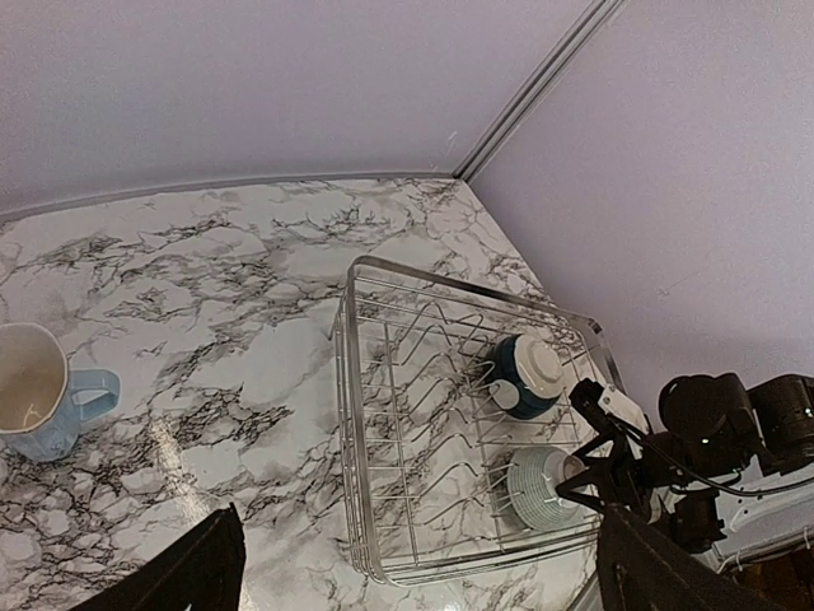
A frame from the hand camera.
**Which way does the light blue mug travel if it's shoved inward, toward the photo's middle, right or left?
a) right
b) left**
a

**If the gripper's lateral error is its position minus the light blue mug's, with leftward positive in the camera view, is that error positive or negative?
a) positive
b) negative**
b

